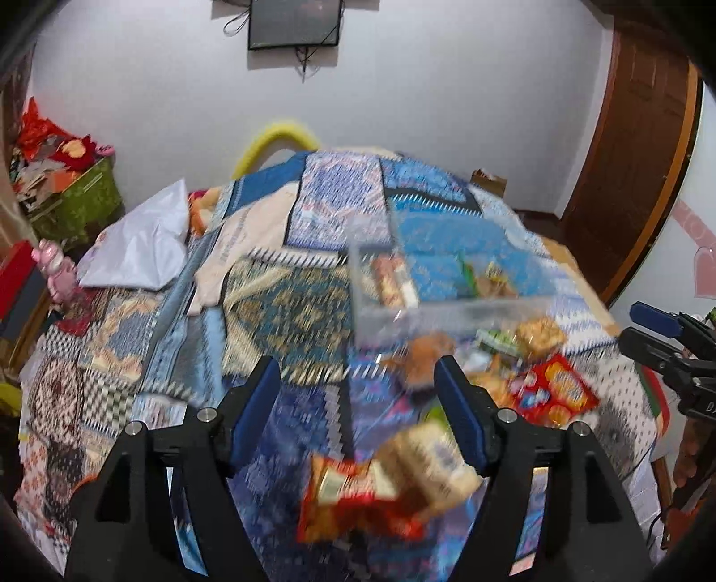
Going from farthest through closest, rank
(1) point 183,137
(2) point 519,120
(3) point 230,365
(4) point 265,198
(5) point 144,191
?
1. (2) point 519,120
2. (5) point 144,191
3. (1) point 183,137
4. (4) point 265,198
5. (3) point 230,365

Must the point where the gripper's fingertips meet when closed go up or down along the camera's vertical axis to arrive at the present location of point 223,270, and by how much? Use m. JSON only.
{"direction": "up", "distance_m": 0.062}

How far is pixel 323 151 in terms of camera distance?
591 millimetres

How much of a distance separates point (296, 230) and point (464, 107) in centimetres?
136.3

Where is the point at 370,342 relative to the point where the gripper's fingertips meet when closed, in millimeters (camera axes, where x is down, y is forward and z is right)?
(22, 160, 13)

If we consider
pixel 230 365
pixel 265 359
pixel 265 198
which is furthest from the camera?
pixel 265 198

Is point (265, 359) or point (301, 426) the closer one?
point (265, 359)

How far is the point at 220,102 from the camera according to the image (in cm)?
95.4

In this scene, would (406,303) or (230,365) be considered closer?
(230,365)

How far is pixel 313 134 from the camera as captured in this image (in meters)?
1.20

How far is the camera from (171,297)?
0.39 metres

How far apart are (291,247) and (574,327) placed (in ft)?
1.48

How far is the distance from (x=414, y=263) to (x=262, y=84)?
118.2 centimetres

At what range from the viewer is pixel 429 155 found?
139.1 centimetres

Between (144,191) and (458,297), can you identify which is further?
(144,191)

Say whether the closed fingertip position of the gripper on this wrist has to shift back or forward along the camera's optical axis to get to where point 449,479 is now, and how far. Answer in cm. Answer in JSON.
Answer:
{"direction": "forward", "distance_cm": 2.2}

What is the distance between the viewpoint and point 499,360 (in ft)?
0.83

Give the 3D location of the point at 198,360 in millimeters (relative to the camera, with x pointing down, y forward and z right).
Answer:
(90, 297, -201)

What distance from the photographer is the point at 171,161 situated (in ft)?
3.54

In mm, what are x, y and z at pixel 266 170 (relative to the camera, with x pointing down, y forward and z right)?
(-303, 627, -235)

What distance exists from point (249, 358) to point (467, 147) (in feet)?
5.30

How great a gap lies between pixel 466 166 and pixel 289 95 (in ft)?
3.59

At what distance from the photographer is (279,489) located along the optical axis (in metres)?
0.18

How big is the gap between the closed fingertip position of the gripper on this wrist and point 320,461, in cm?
13.9

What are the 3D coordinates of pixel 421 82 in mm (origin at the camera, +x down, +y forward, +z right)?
(-1036, 1068, 318)

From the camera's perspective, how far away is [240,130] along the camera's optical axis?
1.09 meters

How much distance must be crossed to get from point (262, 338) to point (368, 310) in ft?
0.46
